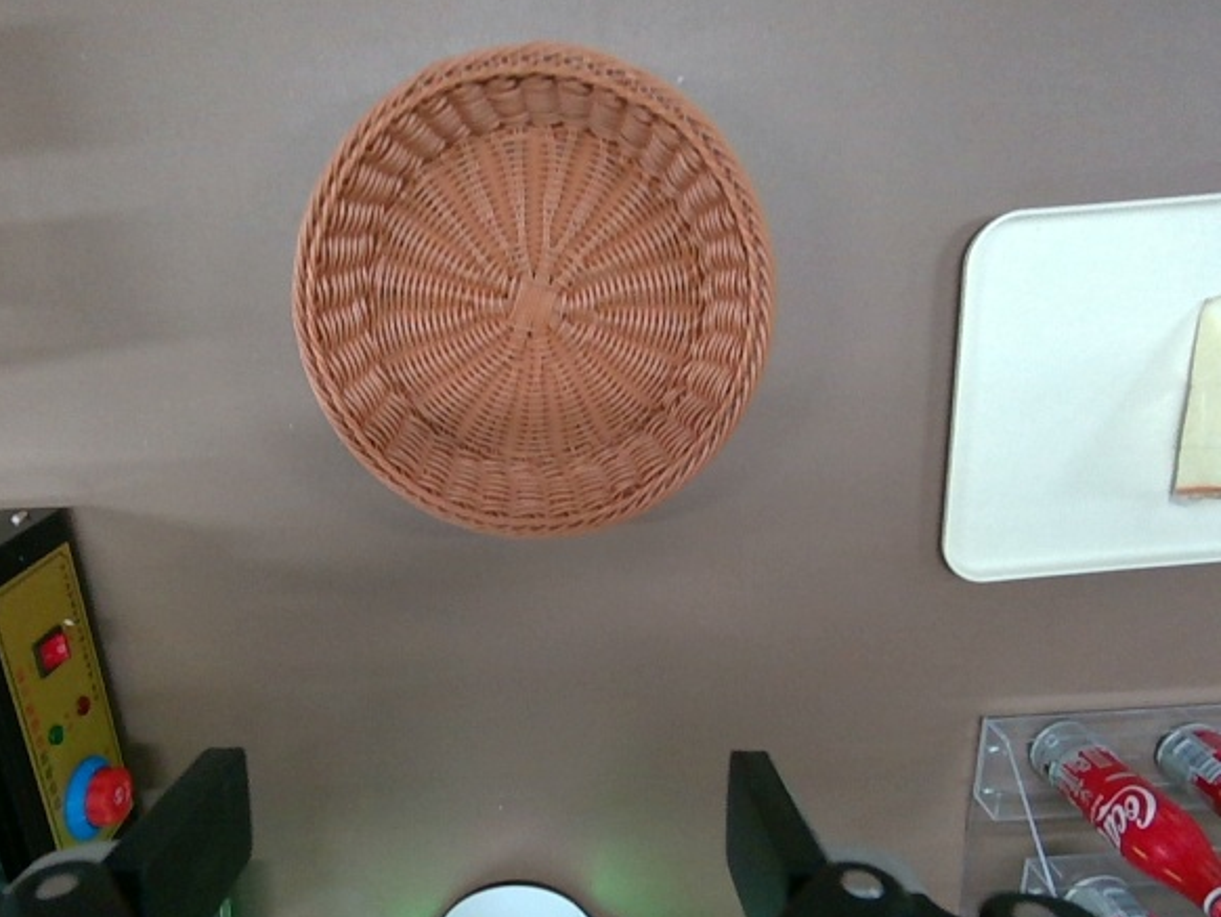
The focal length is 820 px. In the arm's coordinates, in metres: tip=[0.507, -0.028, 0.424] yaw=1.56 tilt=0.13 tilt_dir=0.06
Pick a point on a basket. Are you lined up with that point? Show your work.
Basket: at (533, 288)
Where the gripper would land: (527, 401)
Error right in the image ≈ 0.006 m
Error up in the image ≈ 0.075 m
Image right, in the arm's axes = (cos(yaw), sin(yaw)) = (cos(1.56), sin(1.56)) = (0.011, 1.000)
Image up, in the arm's axes = (-sin(yaw), cos(yaw)) = (-1.000, 0.011)
Move = error right * image right + error up * image up = 0.006 * (0.011, 1.000) + 0.075 * (-1.000, 0.011) = (-0.075, 0.007) m
Target = tip + move = (0.507, -0.028) + (-0.075, 0.007) = (0.432, -0.021) m
Length of the move = sqrt((-0.075)^2 + 0.007^2) = 0.075 m
Lined up (within 0.02 m)? 0.075 >= 0.02, so no
